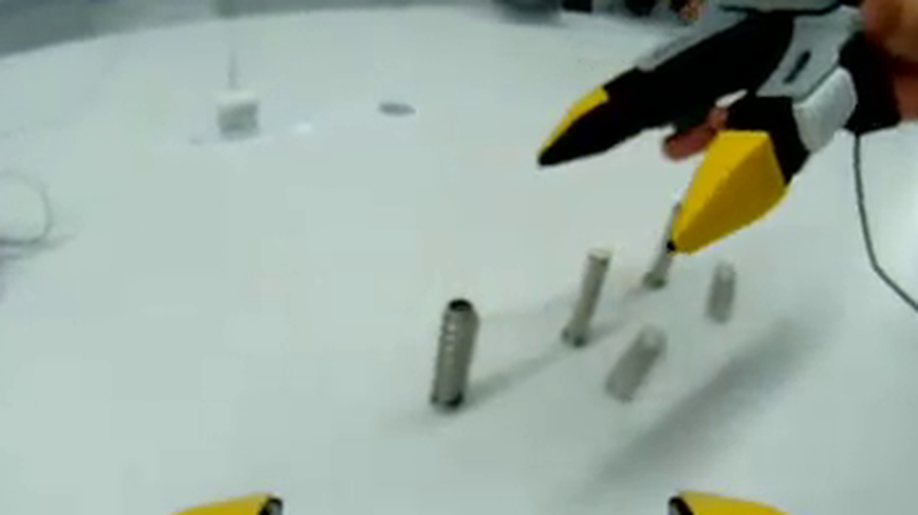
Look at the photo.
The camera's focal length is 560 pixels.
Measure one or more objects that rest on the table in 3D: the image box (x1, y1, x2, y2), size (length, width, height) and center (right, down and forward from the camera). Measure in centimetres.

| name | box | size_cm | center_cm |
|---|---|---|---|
| metal cylinder | [432, 298, 479, 410] | [1.4, 1.3, 5.6] | [-0.4, 4.5, 23.6] |

